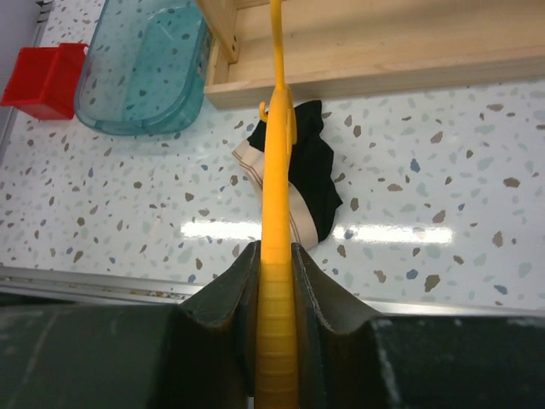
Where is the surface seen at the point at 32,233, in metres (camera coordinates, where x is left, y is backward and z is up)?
(0.494, -0.664, -0.049)

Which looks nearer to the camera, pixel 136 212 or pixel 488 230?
pixel 488 230

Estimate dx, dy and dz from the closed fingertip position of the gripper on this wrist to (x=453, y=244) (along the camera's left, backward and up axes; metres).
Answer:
(-0.234, -0.294, -0.028)

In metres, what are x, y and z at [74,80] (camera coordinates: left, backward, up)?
(0.440, -0.712, 0.277)

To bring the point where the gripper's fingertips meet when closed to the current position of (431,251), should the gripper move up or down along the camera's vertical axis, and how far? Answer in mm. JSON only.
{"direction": "down", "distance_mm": 39}

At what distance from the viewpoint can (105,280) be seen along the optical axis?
584 mm

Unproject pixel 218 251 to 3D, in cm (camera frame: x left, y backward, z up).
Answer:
(9.8, -53.8, -6.8)

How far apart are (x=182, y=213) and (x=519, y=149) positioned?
0.516 m

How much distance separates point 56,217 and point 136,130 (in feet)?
0.883

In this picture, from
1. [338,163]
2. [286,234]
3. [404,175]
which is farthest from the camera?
[338,163]

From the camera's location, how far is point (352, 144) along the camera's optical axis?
522 mm

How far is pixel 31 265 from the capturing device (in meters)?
0.643

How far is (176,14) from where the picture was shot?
0.716 m

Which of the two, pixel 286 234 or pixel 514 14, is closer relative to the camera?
pixel 286 234

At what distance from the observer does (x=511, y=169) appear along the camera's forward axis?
0.447 meters

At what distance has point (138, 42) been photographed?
2.389 ft

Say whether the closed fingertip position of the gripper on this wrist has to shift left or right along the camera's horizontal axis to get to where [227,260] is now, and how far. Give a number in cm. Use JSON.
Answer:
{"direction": "left", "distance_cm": 8.0}

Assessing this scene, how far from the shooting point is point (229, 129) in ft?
1.953

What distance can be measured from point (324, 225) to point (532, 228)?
0.265m

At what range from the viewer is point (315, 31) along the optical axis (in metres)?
0.592

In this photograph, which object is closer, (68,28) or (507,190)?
(507,190)

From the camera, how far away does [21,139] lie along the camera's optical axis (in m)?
0.752

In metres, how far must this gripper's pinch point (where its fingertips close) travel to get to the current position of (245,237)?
0.386

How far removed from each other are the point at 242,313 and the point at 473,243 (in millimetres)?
448

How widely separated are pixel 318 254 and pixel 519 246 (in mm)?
259

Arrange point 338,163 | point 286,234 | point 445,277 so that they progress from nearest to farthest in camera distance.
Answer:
point 286,234 → point 445,277 → point 338,163

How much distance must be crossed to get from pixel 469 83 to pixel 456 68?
0.141 ft
